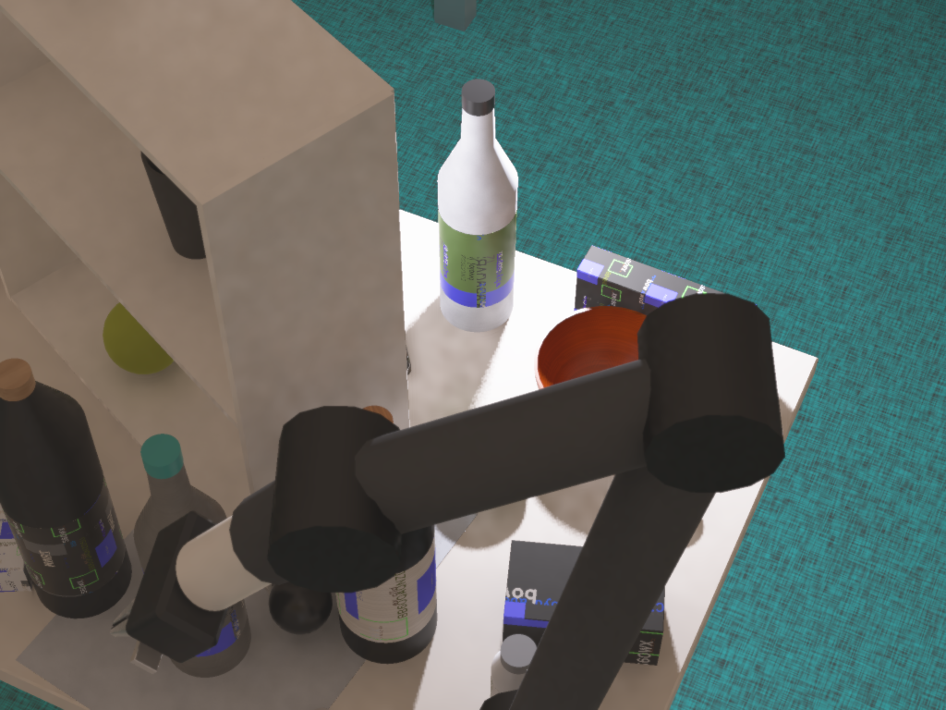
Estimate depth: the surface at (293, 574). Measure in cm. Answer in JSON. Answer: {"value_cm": 98}
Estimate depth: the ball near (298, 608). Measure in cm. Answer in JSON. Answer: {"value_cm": 149}
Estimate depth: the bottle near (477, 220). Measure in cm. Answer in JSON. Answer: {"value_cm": 160}
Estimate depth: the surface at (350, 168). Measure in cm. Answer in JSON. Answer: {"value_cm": 121}
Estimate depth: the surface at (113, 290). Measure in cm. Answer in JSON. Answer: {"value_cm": 142}
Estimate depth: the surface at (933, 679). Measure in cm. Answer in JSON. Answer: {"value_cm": 244}
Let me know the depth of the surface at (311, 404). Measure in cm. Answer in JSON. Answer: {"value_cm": 138}
